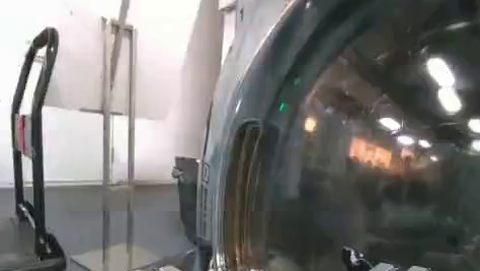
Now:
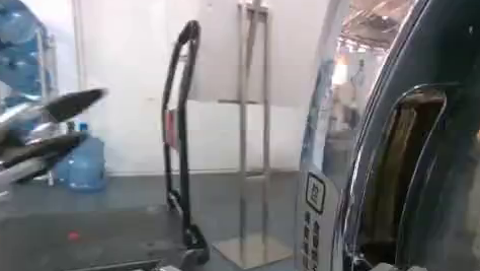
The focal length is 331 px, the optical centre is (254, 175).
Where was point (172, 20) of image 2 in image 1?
[26, 16]
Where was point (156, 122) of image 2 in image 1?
[2, 128]
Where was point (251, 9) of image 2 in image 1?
[116, 25]
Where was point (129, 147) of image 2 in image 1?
out of view
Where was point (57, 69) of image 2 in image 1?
out of view
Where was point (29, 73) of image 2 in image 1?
out of view
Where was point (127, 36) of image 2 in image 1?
out of view
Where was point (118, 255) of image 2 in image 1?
out of view
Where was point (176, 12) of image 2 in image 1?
[32, 8]
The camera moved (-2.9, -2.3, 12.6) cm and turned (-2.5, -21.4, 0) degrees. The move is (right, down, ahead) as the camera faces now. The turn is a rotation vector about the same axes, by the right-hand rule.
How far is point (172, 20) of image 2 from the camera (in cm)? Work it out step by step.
Same point in image 1: (26, 16)
Lens distortion: small
Without the rotation = (26, 16) rotated by (2.5, 21.4, 0) degrees = (174, 24)
Parallax in y = 24 - 20 = 4 px, too small to triangulate
Depth by eye: about 304.0 cm
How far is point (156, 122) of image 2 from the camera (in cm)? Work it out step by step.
Same point in image 1: (2, 128)
Lens distortion: small
Without the rotation = (2, 128) rotated by (2.5, 21.4, 0) degrees = (159, 123)
Parallax in x = 159 - 156 = 3 px, too small to triangulate
Depth by eye: about 310.1 cm
